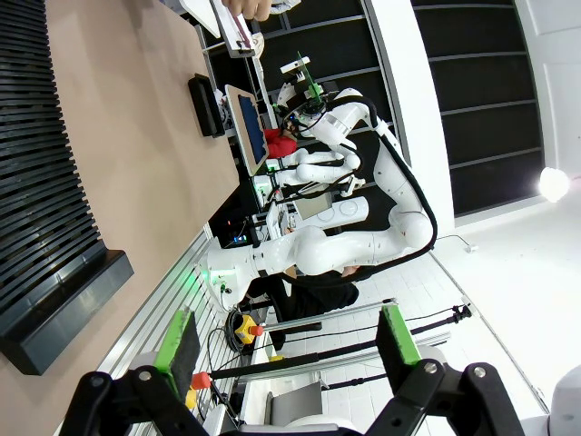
how far between the table at <137, 163> and the spot at pixel <229, 359>
I need it in m. Digits only.
Answer:
0.77
how far between the spot at pixel <465, 79> and the spot at pixel <261, 191>
I need it in m. Digits only.
Answer:
4.23
how far between the spot at pixel <538, 305> and the spot at pixel <251, 214>
I need it in m. Digits only.
Answer:
3.30
